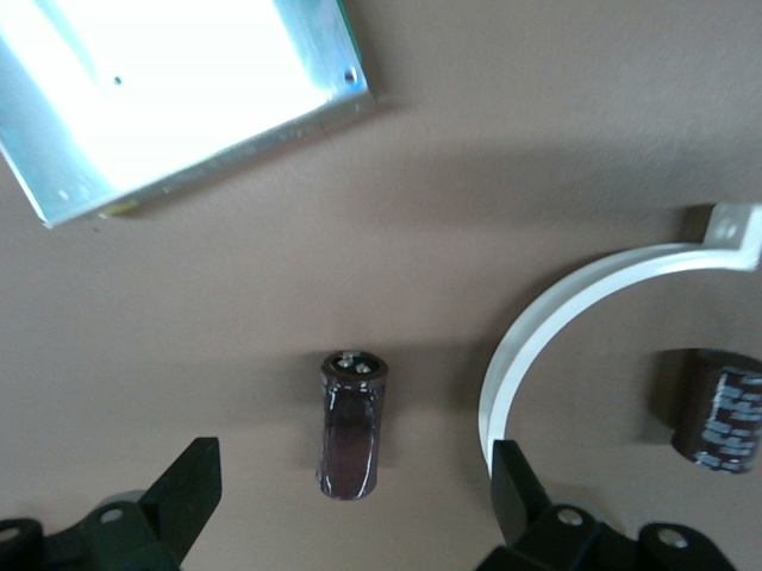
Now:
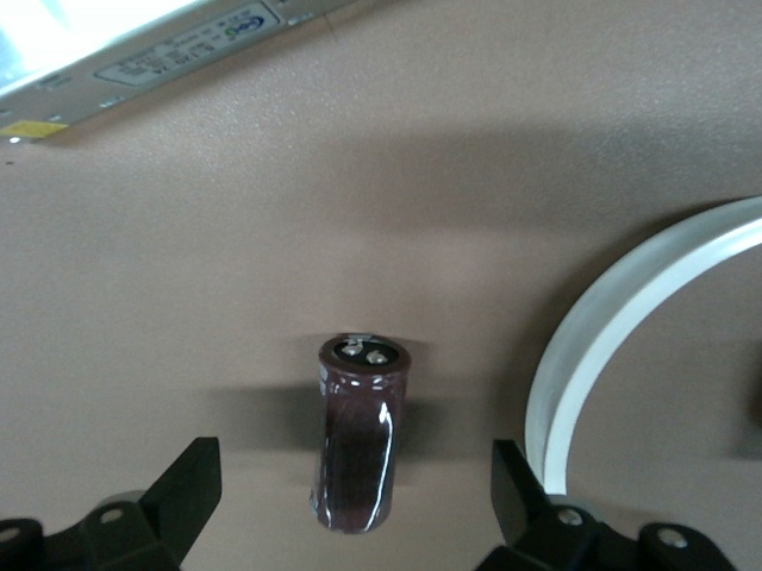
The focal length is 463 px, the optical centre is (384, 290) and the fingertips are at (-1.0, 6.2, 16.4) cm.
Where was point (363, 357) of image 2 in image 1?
[353, 368]
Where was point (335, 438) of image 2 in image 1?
[332, 428]
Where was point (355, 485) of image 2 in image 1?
[348, 464]
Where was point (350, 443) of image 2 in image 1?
[343, 432]
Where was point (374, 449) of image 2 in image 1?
[362, 436]
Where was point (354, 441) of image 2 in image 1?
[346, 431]
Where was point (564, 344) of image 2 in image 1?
[504, 350]
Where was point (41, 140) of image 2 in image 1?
[119, 215]
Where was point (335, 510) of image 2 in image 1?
[333, 482]
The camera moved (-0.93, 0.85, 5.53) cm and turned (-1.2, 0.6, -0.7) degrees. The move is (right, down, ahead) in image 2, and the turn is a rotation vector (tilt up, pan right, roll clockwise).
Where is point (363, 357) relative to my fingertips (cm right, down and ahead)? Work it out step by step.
Same point in image 1: (353, 368)
Lens distortion: small
With the camera's turn undone = (353, 368) rotated by (1.2, -0.6, 0.7) degrees = (347, 358)
Parallax in x = 347 - 363 = -16 px
Pixels from centre = 347 - 384 = -37 px
Depth = (focal length * move right - pixels from centre * move ahead) / parallax = (463 * (-0.93) - (-37) * 5.53) / (-16) = (-430.59 - (-204.61)) / (-16) = -225.98 / (-16) = 14.1 cm
Right of the camera = (x - centre x) * depth / focal length = (363 - 384) * 14.1 / 463 = -0.6 cm
Down from the camera = (y - centre y) * depth / focal length = (357 - 290) * 14.1 / 463 = 2.0 cm
From the fingertips = (right, down, depth) - fingertips = (-0.6, 2.0, 14.1) - (-1.0, 6.2, 16.4) = (0.4, -4.2, -2.3) cm
Between the fingers? no
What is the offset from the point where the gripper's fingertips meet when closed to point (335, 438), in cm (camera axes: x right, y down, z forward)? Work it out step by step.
Same point in image 1: (332, 428)
Lens distortion: small
With the camera's turn undone = (332, 428) rotated by (1.2, -0.6, 0.7) degrees = (326, 417)
Parallax in y = 417 - 438 = -21 px
Pixels from centre = 417 - 290 = 127 px
Depth = (focal length * move down - pixels from centre * move ahead) / parallax = (463 * 0.85 - 127 * 5.53) / (-21) = (393.55 - 702.31) / (-21) = -308.76 / (-21) = 14.7 cm
Right of the camera = (x - centre x) * depth / focal length = (335 - 384) * 14.7 / 463 = -1.6 cm
Down from the camera = (y - centre y) * depth / focal length = (438 - 290) * 14.7 / 463 = 4.7 cm
From the fingertips = (right, down, depth) - fingertips = (-1.6, 4.7, 14.7) - (-1.0, 6.2, 16.4) = (-0.6, -1.5, -1.7) cm
Between the fingers? maybe
